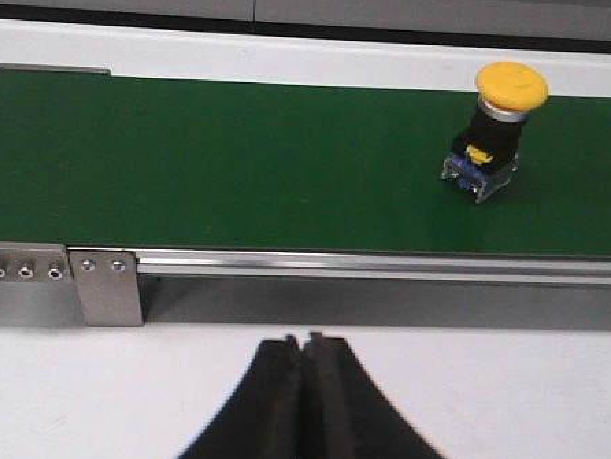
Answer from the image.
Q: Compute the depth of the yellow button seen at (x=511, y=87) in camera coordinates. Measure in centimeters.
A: 35.6
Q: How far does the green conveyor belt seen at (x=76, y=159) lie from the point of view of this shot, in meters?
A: 0.394
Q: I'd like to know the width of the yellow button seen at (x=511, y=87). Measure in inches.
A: 1.4
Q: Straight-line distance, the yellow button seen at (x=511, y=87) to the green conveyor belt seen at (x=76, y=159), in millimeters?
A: 248
